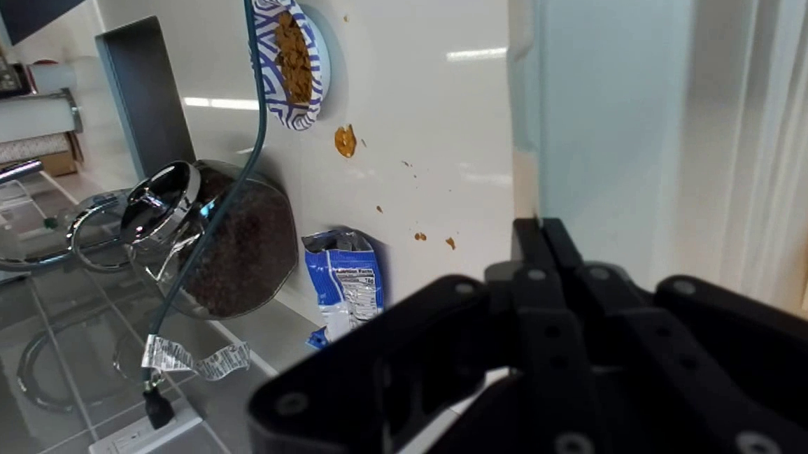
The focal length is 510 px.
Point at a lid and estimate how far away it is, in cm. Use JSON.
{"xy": [163, 196], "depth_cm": 68.6}
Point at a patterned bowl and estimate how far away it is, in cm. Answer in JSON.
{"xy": [296, 115], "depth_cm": 60.0}
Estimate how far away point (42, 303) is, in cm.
109.0
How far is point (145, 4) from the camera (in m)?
0.956
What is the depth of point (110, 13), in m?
1.157
